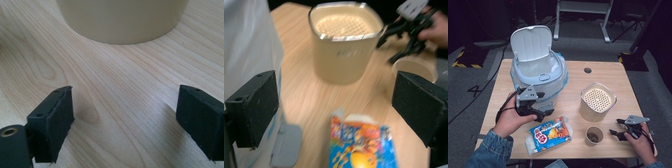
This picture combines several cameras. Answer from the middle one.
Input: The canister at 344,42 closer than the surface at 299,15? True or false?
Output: True
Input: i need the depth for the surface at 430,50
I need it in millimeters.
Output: It's roughly 468 mm from the lens.
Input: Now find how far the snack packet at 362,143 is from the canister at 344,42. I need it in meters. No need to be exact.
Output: Straight line: 0.17 m.
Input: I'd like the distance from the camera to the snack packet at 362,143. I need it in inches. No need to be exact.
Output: I'd estimate 10 in.
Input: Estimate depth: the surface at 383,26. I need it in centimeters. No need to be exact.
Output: Estimated at 29 cm.
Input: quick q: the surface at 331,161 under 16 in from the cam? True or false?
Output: True
